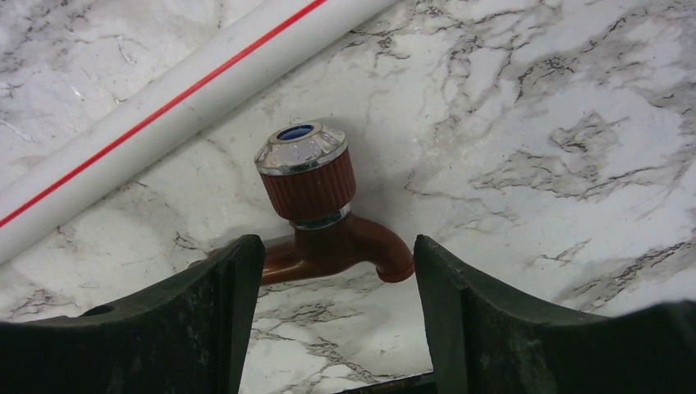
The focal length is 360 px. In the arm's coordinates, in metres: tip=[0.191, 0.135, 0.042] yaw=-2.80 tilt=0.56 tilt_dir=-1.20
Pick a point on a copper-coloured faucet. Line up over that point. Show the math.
Copper-coloured faucet: at (328, 238)
Spot straight below the gripper: (338, 239)
Error right in the image ≈ -0.004 m
Error up in the image ≈ 0.000 m
Image right, in the arm's axes = (cos(yaw), sin(yaw)) = (cos(-2.80), sin(-2.80)) = (-0.942, -0.335)
Image up, in the arm's axes = (-sin(yaw), cos(yaw)) = (0.335, -0.942)
Move = error right × image right + error up × image up = -0.004 × (-0.942, -0.335) + 0.000 × (0.335, -0.942) = (0.004, 0.001) m
Target = tip + move = (0.191, 0.135) + (0.004, 0.001) = (0.195, 0.136) m
Length of the move = √(0.004² + 0.001²) = 0.004 m
Lined up before the move (within 0.02 m)? 0.004 < 0.02, so yes
